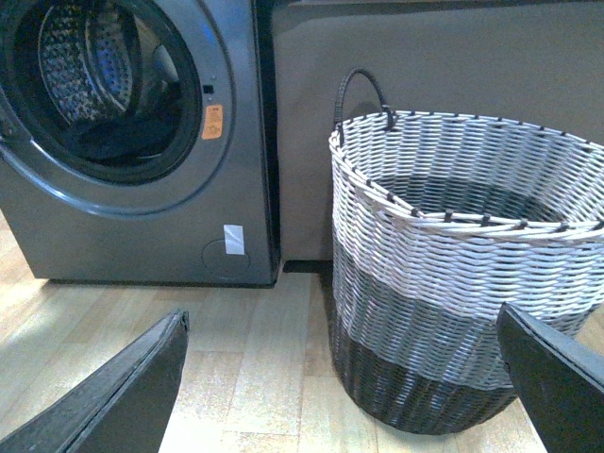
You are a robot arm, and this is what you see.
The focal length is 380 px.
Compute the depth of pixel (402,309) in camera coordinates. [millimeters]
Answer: 474 mm
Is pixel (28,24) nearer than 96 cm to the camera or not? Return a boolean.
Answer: True
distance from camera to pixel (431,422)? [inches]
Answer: 22.7 in
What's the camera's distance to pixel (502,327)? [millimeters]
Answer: 97 mm
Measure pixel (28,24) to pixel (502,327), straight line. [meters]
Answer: 0.928 m
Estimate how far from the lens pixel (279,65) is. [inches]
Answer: 26.5 in
